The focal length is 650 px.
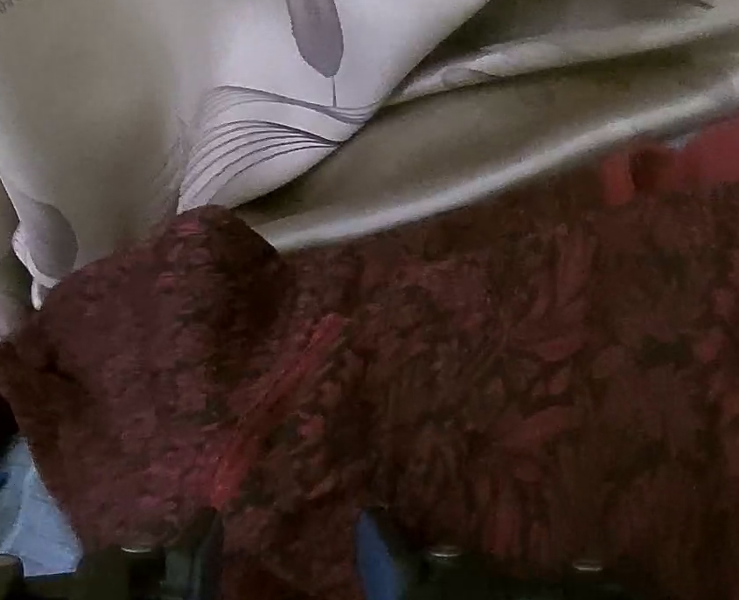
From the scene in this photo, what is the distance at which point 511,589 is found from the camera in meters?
0.083

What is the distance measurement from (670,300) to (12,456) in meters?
0.409

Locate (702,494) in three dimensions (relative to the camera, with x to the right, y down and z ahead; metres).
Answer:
(0.066, 0.035, 0.110)

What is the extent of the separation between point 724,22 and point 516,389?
0.782 feet

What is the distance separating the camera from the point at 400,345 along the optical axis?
189 mm

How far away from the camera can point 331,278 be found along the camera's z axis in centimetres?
28.6

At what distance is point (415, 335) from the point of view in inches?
7.44

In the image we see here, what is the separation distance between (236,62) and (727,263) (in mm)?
359

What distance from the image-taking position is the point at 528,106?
319 mm

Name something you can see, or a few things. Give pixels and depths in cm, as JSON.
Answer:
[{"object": "cream curtain", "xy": [208, 4], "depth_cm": 40.0}, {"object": "dark red garment", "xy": [602, 380], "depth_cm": 14.3}]

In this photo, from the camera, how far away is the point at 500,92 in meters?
0.333

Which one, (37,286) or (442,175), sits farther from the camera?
(37,286)

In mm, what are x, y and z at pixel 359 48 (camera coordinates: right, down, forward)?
(-3, -147, 359)

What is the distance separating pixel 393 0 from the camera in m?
0.326

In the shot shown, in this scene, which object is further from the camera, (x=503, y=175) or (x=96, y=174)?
(x=96, y=174)

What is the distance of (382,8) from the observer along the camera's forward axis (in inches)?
13.14

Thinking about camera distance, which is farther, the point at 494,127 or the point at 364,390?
the point at 494,127

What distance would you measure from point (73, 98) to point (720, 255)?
0.388m
